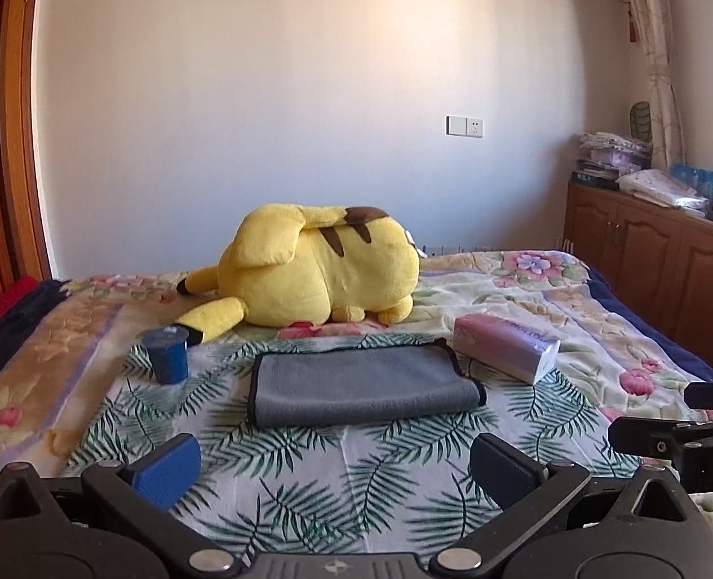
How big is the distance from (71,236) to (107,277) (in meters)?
0.946

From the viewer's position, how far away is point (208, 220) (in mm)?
1654

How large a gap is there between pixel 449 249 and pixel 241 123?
1.036 m

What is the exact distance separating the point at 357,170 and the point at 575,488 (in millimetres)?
1688

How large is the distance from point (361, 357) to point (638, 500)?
1.769ft

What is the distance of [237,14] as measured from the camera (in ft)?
4.508

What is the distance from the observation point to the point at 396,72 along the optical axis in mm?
1555

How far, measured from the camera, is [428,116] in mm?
1636

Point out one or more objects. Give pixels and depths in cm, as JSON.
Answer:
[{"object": "leaf-print cloth", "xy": [334, 490], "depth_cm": 36.1}]

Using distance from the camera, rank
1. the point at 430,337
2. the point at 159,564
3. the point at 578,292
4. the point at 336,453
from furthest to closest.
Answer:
the point at 578,292 → the point at 430,337 → the point at 336,453 → the point at 159,564

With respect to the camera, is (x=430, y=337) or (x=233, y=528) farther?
(x=430, y=337)

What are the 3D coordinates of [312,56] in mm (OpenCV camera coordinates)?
(-163, -940, 1490)

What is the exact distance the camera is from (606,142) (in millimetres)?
1507

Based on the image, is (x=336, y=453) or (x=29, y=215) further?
(x=29, y=215)

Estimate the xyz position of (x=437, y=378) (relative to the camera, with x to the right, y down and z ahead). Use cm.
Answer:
(10.8, 11.6, 53.9)

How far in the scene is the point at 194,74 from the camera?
143.4cm

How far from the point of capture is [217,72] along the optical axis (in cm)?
144.9

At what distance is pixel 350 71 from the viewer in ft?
5.028
